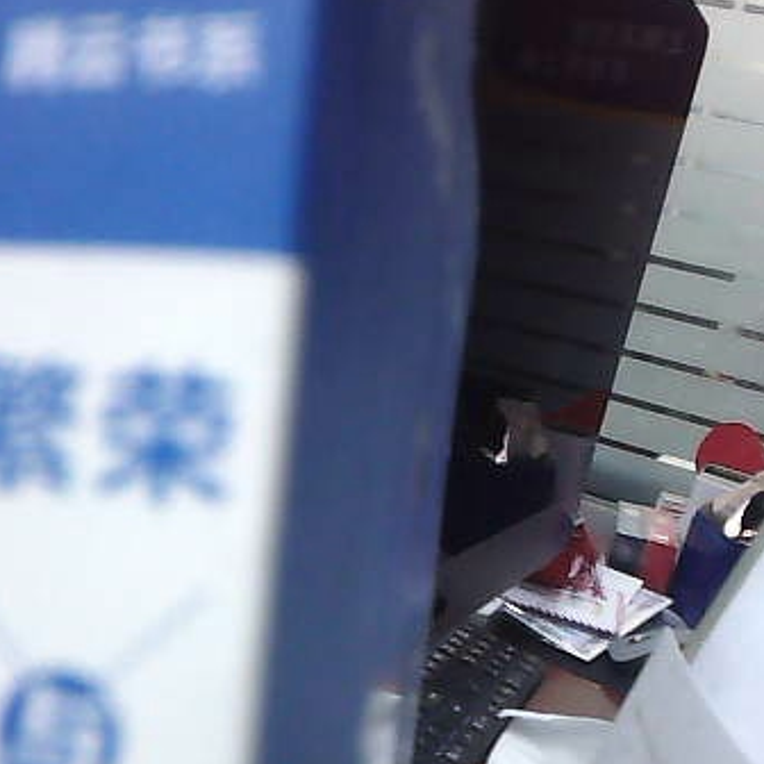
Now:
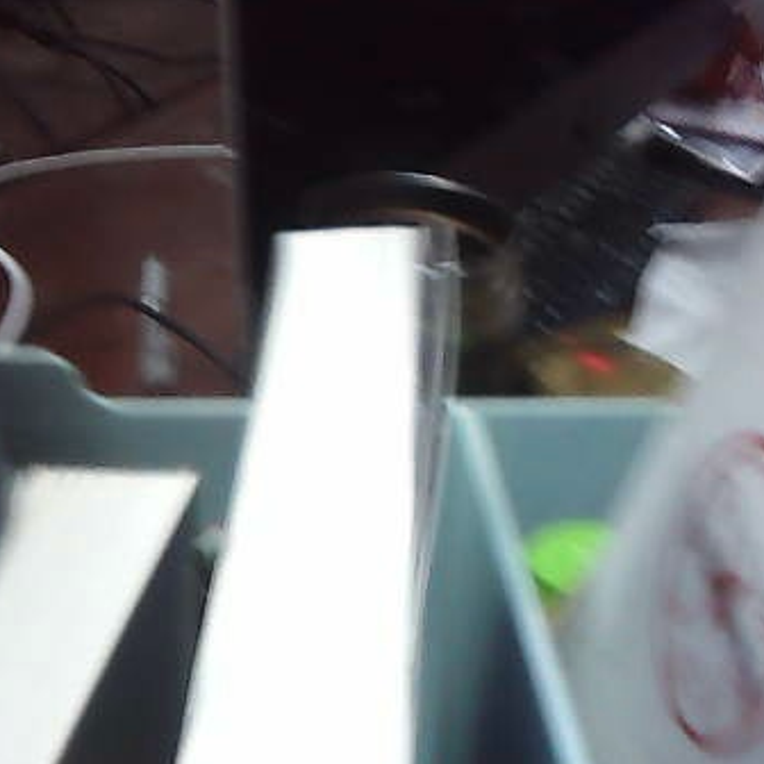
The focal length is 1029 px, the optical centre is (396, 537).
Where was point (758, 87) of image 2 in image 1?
[594, 584]
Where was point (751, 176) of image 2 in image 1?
[585, 656]
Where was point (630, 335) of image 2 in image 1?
out of view
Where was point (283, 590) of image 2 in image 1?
out of view
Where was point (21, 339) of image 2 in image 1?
out of view
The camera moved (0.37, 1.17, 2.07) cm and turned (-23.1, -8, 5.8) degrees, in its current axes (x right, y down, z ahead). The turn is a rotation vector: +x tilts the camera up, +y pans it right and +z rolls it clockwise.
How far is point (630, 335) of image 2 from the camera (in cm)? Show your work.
Match in image 1: out of view, so can't triangulate
Estimated depth ≈ 44.5 cm
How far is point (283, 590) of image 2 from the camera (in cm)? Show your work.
Match in image 1: out of view, so can't triangulate
Estimated depth ≈ 8.9 cm
